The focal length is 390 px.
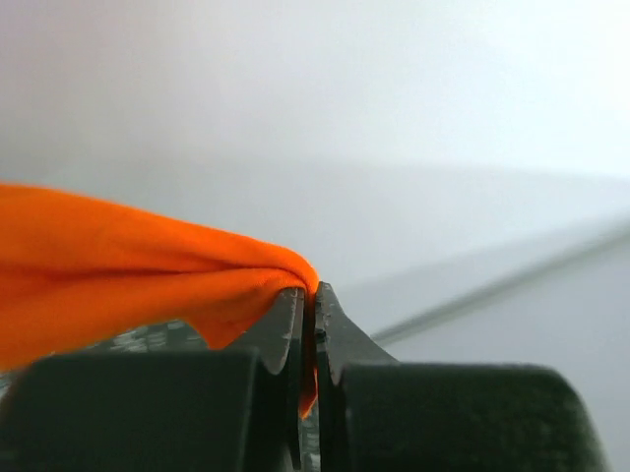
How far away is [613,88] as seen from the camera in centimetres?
49.2

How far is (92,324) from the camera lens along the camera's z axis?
138 millimetres

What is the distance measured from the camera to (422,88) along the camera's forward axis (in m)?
0.431

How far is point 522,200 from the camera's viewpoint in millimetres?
677

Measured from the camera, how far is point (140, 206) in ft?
1.636

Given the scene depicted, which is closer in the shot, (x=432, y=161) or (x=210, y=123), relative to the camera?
(x=210, y=123)

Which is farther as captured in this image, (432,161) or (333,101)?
(432,161)

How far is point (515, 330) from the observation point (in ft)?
2.910

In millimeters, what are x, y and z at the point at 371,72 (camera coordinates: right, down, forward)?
(58, -175, 400)

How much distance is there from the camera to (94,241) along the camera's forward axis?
5.44 inches

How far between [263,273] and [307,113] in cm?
33.3

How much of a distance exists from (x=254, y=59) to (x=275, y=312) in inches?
12.77

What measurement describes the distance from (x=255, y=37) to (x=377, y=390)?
0.375 m

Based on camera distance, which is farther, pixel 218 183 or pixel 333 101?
pixel 218 183

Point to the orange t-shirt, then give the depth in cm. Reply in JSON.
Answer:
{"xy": [119, 266], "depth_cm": 14.0}

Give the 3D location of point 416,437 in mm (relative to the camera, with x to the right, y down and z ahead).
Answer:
(8, 16, 30)

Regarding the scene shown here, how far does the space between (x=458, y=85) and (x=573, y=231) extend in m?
0.579

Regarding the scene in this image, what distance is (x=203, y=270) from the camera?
5.54 inches
